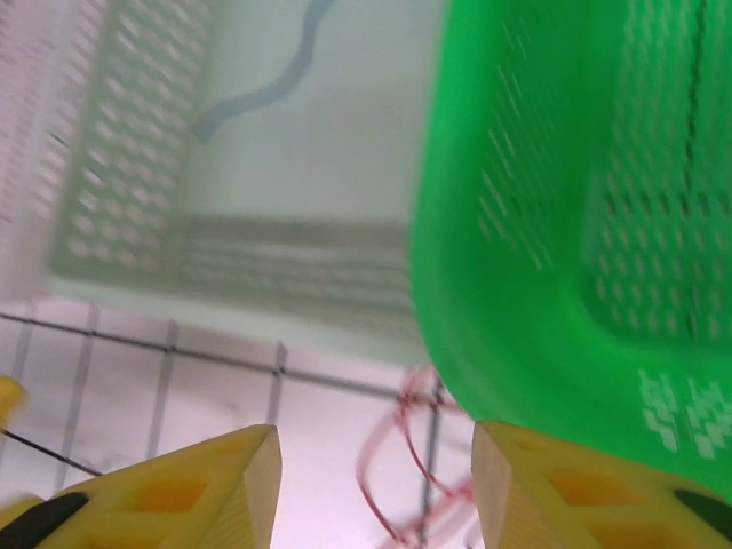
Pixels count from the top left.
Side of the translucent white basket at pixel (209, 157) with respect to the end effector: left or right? left
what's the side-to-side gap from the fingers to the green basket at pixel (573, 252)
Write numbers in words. nine centimetres to the right
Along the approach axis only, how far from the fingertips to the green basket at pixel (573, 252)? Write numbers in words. eleven centimetres
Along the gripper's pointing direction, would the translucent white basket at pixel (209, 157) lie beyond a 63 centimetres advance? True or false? false
